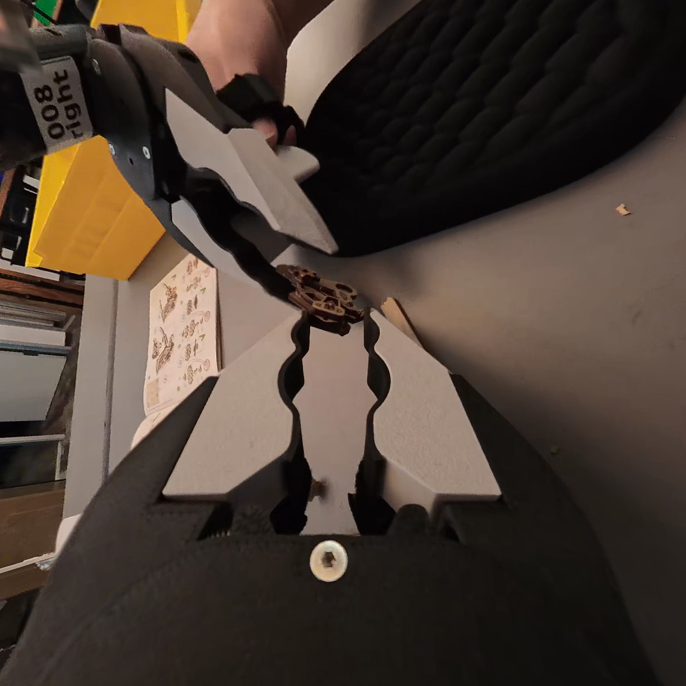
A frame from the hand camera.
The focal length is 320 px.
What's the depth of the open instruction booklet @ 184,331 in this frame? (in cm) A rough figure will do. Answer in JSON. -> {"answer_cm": 31}
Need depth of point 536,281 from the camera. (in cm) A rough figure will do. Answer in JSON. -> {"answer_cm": 13}
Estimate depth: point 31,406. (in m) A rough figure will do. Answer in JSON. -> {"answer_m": 3.49}
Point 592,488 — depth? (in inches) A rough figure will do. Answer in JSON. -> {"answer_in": 4}
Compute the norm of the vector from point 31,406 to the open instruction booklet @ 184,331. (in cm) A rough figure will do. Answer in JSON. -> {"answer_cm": 468}
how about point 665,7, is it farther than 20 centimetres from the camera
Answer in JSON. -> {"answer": false}
